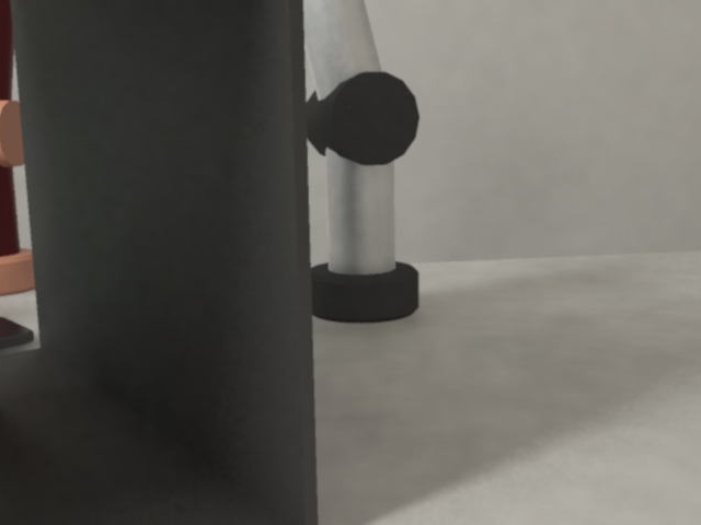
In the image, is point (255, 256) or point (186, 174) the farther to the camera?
point (186, 174)

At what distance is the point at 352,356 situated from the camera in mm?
546

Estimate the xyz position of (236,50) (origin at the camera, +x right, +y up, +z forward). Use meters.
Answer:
(-0.041, 0.076, 0.298)

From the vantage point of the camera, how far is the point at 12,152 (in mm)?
750

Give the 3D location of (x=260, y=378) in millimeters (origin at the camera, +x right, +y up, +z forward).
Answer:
(-34, -44, 313)

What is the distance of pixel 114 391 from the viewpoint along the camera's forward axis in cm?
44.2

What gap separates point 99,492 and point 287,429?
89mm

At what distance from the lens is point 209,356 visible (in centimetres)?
34.5

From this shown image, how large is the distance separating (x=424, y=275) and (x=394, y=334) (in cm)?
22.7

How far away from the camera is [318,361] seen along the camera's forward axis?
53.5cm

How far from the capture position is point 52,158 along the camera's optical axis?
0.48 metres

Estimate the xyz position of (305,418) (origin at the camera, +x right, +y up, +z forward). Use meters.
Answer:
(-0.016, -0.055, 0.293)

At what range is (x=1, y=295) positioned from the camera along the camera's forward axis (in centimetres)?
75.4

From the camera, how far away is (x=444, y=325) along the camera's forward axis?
62.2cm

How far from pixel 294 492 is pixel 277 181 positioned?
114 mm

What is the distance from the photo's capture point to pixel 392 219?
652 mm

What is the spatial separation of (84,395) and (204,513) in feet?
0.54

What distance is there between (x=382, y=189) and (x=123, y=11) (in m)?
0.30

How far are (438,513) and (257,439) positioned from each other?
7.7 centimetres
